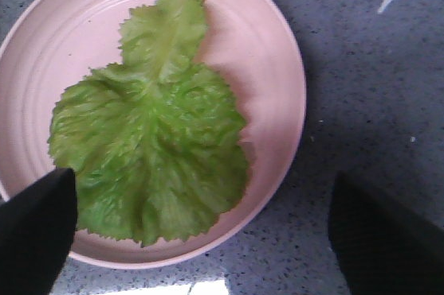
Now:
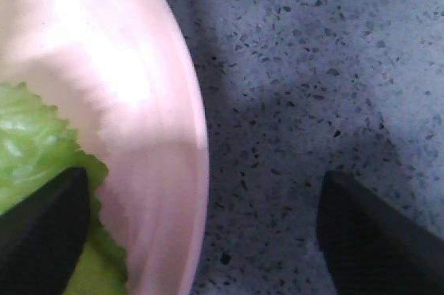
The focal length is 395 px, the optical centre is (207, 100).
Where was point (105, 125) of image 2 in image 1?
[249, 102]
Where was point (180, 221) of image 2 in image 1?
[283, 152]
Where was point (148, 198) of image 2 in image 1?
[267, 141]
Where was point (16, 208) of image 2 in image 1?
on the gripper
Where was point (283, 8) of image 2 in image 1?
[353, 63]
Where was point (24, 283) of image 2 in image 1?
on the gripper
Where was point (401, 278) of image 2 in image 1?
on the gripper
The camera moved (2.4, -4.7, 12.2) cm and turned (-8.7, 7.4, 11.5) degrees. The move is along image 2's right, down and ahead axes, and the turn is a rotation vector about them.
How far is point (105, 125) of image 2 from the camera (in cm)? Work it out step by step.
Match in image 1: (249, 102)
Lens distortion: small
Corrected for the turn = (249, 102) rotated by (8.7, -7.4, -11.5) degrees = (192, 39)
Parallax in x = 192 − 105 = 87 px
Pixels from centre = 192 − 207 = -15 px
Depth = (focal length × move right − pixels from centre × move ahead) ÷ parallax = (395 × 2.4 − (-15) × 12.2) ÷ 87 = (948 − (-183)) ÷ 87 = 1131 ÷ 87 = 13.0 cm
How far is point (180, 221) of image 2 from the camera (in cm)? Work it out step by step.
Match in image 1: (283, 152)
Lens distortion: small
Corrected for the turn = (283, 152) rotated by (8.7, -7.4, -11.5) degrees = (234, 81)
Parallax in y = 81 − 221 = -140 px
Pixels from centre = 81 − 100 = -19 px
Depth = (focal length × move down − pixels from centre × move ahead) ÷ parallax = (395 × (-4.7) − (-19) × 12.2) ÷ (-140) = (-1856.5 − (-231.8)) ÷ (-140) = -1624.7 ÷ (-140) = 11.6 cm
